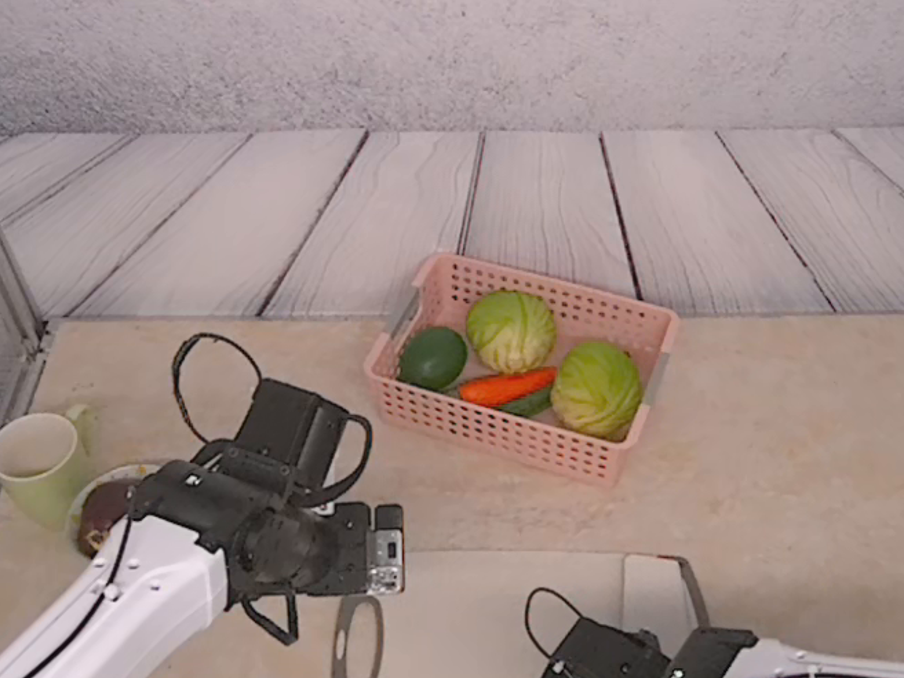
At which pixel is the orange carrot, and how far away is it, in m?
(489, 393), 1.129 m
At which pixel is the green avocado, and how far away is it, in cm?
(432, 356), 114.4 cm
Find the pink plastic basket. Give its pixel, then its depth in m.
(448, 287), 1.221 m
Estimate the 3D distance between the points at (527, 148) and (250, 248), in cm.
34.4
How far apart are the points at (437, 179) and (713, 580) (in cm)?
50.7
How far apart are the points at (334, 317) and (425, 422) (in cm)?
23.5
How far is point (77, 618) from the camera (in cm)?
51.1
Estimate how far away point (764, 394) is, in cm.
116.9
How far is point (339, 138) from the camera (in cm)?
108.7
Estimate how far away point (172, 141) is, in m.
1.09
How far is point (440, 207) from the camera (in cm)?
114.8
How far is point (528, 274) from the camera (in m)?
1.20
